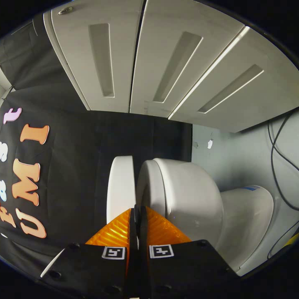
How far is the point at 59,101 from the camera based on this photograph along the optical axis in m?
0.867

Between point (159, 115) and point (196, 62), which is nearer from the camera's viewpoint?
point (196, 62)

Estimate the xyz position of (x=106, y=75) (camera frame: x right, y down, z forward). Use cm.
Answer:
(-7.5, -15.7, 20.8)

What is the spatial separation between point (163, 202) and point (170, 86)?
23.0 centimetres

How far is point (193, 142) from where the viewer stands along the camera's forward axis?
2.863 ft

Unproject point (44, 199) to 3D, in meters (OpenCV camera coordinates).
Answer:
(-0.760, 0.418, 0.705)

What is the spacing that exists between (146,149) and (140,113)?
1.824ft

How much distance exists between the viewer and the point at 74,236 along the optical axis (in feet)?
2.288

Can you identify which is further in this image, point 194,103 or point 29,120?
point 29,120

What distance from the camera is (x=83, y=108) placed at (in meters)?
0.891

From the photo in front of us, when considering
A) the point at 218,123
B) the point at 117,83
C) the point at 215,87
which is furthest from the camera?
the point at 218,123

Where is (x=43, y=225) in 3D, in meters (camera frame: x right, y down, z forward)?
(-0.821, 0.679, 0.656)

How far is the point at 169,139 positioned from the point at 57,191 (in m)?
0.897

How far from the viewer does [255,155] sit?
14.26 inches

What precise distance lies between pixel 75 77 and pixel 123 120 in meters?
0.724

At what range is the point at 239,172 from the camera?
0.435 metres

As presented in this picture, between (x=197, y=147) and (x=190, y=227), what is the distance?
735 millimetres

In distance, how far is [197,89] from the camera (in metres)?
0.220

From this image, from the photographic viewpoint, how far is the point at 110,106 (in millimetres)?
329

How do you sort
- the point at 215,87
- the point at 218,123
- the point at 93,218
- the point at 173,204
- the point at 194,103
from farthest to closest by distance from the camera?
the point at 93,218 > the point at 218,123 > the point at 194,103 > the point at 215,87 > the point at 173,204

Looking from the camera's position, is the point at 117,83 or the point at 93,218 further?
the point at 93,218

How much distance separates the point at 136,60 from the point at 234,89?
0.182m

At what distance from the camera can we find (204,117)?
336 millimetres
